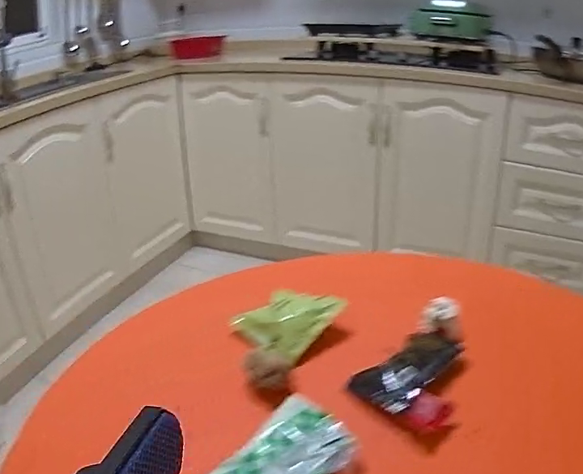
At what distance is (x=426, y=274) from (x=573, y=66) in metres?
1.274

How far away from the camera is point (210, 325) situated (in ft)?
1.405

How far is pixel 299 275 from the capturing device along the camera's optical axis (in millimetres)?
491

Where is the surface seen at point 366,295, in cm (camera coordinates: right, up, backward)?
(6.7, -5.2, -45.0)

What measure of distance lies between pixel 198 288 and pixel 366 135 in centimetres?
125.2

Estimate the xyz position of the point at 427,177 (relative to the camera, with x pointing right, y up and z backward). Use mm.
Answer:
(435, 195, -1591)

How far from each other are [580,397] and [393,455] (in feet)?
0.469

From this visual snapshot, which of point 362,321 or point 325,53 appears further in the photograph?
point 325,53

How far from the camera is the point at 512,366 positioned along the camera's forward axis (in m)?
0.343

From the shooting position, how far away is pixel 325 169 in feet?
5.749

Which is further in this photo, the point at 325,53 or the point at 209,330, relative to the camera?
the point at 325,53

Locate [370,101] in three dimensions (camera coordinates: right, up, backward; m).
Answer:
(0.243, 0.434, -1.577)

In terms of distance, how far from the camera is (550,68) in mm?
1388

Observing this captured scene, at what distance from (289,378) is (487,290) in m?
0.204

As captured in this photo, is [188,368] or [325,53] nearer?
[188,368]

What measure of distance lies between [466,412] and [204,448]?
0.175 metres

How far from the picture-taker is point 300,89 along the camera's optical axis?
1663mm

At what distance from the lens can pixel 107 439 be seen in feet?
1.039

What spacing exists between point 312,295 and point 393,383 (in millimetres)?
137

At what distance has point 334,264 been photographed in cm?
50.4

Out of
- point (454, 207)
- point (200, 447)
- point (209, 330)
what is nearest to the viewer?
point (200, 447)

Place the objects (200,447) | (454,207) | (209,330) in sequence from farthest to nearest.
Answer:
(454,207)
(209,330)
(200,447)

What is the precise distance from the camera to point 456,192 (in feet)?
5.130
